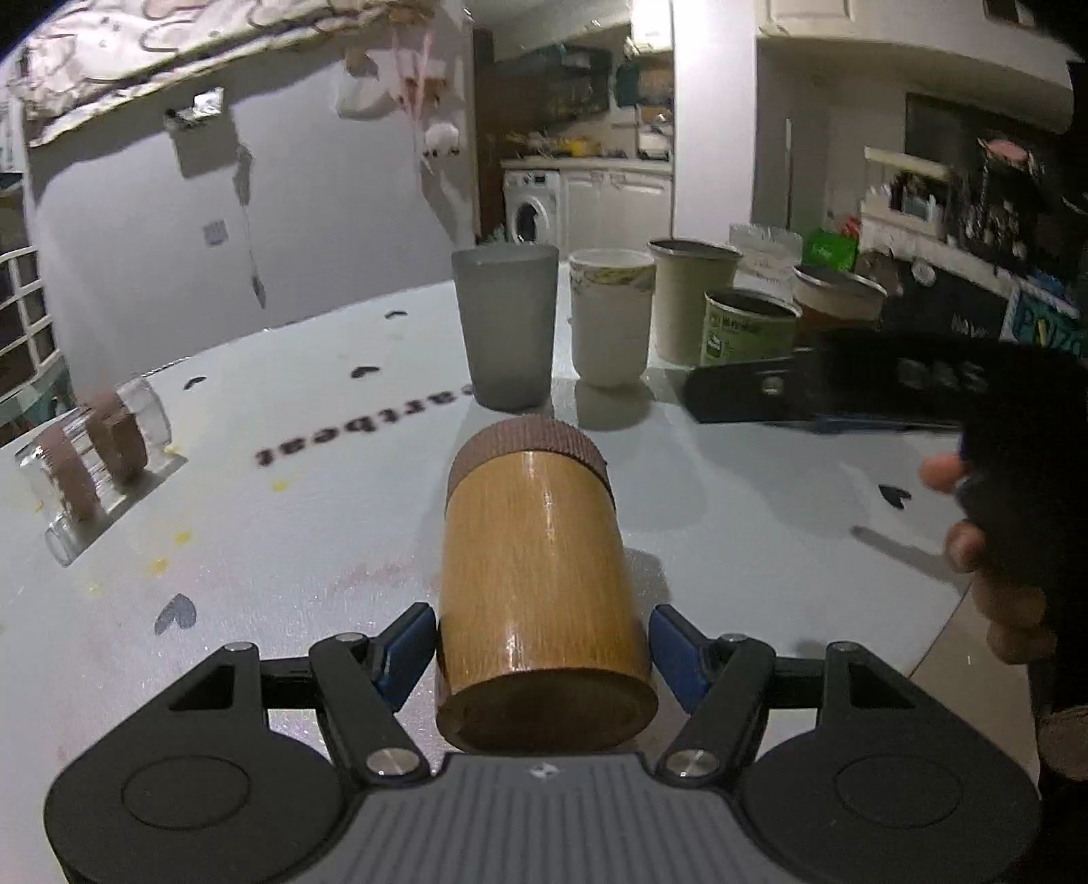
From the camera's view, which side of the green printed tin cup at (x=746, y=324) should you push, right or left, to slide it away from the frosted grey tumbler? Left
Measured horizontally, which is nearer the right border of the photo: the frosted grey tumbler or the green printed tin cup at (x=746, y=324)? The green printed tin cup
Towing the wooden cup at (x=542, y=640) and the frosted grey tumbler away from the lens together, is the frosted grey tumbler the trailing one? No
